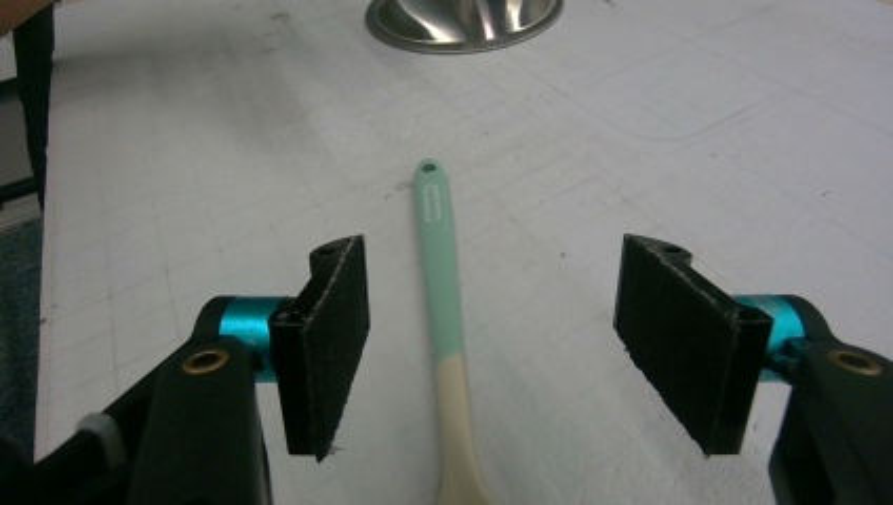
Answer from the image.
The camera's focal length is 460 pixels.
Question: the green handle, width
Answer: 0.5 inches

